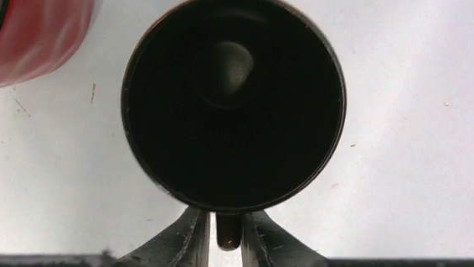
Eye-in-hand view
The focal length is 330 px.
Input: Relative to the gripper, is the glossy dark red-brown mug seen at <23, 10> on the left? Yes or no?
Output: Yes
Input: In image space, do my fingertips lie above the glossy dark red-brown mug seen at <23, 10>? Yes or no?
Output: No
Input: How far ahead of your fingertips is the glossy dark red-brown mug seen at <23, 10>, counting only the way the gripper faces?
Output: 0.015m
